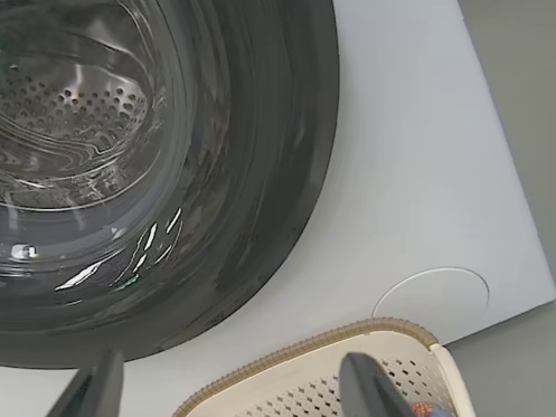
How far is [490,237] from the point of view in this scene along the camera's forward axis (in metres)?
0.480

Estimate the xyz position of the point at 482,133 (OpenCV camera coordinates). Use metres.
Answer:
(0.145, -0.051, 0.424)

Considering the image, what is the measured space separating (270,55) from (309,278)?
21.5cm

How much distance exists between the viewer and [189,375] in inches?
21.42

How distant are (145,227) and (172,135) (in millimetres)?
76

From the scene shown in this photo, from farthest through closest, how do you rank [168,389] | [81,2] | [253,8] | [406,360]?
[168,389] → [406,360] → [81,2] → [253,8]

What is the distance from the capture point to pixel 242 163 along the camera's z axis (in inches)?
14.96

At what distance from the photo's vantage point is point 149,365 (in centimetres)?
53.1

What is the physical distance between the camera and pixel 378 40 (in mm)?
376

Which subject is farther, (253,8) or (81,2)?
(81,2)

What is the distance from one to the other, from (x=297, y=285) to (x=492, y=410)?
0.212 meters

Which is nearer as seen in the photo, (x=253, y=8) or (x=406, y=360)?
(x=253, y=8)

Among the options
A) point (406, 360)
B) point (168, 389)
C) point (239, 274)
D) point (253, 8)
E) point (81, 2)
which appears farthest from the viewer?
point (168, 389)

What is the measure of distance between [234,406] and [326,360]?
106 millimetres

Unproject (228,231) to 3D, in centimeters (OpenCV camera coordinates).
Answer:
(-3.6, 1.8, 40.6)

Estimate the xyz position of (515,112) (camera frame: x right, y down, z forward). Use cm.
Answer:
(31.4, -12.4, 79.6)

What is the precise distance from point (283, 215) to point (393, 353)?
0.586ft

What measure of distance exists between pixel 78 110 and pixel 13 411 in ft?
1.147

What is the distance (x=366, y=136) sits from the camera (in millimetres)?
415

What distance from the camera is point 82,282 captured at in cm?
44.1

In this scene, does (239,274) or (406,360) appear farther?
(406,360)

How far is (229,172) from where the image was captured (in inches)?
15.19

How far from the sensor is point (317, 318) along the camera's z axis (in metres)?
0.517
